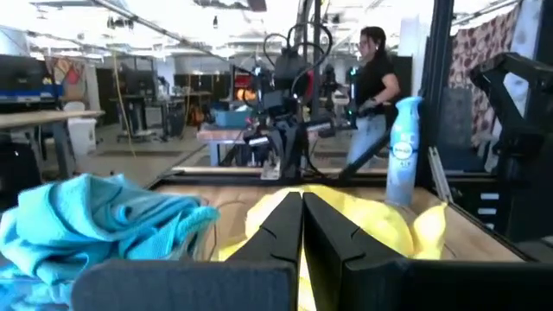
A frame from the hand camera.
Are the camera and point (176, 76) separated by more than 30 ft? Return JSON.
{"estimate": false}

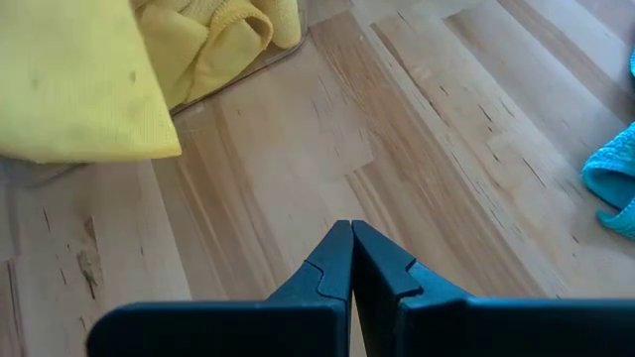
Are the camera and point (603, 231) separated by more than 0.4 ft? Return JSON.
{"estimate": true}

